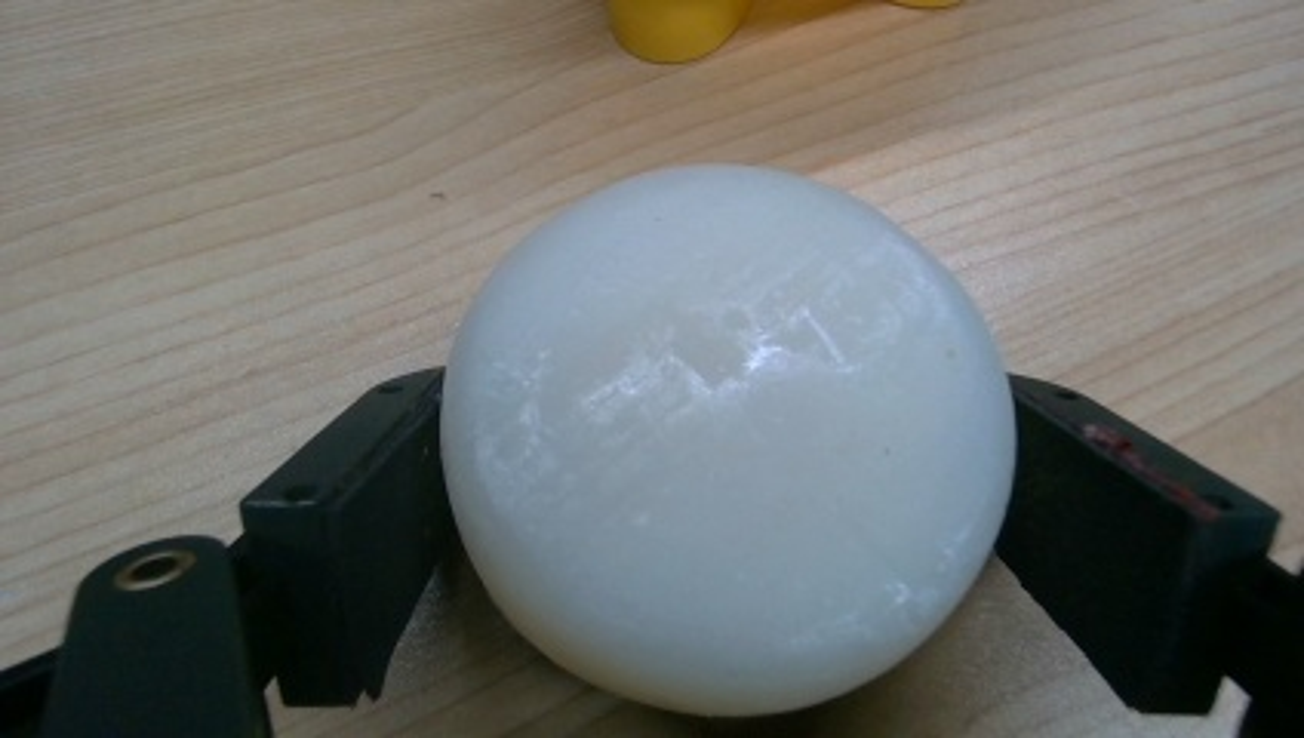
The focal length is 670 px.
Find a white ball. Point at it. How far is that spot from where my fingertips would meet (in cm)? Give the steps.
Where the fingertips would meet: pixel (709, 413), depth ≈ 11.4 cm
White ball: pixel (730, 413), depth ≈ 6.9 cm
Ahead = object depth - fingertip depth = 6.9 - 11.4 = -4.5 cm
Right of the fingertips ≈ -0.2 cm
Down from the fingertips ≈ -0.3 cm
Total distance = sqrt(ahead^2 + right^2 + down^2) = sqrt((-4.5)^2 + (-0.2)^2 + (-0.3)^2) = 4.5 cm
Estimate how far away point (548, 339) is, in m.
0.07
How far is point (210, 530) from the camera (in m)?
0.10
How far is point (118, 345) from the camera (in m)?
0.12
